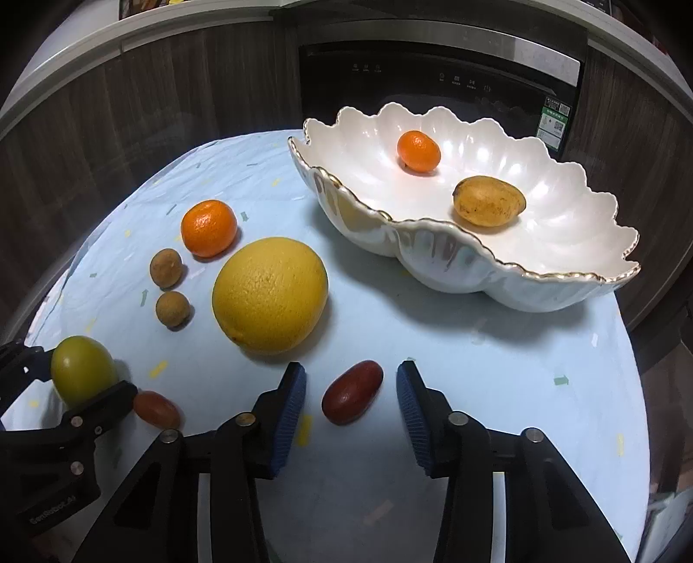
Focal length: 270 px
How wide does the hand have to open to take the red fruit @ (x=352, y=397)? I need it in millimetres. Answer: It measures about 19 mm.
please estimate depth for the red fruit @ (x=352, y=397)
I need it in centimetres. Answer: That's 10.6 cm.
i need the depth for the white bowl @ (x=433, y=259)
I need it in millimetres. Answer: Roughly 103 mm from the viewpoint.
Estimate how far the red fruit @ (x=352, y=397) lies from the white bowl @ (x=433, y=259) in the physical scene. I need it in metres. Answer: About 0.066 m.
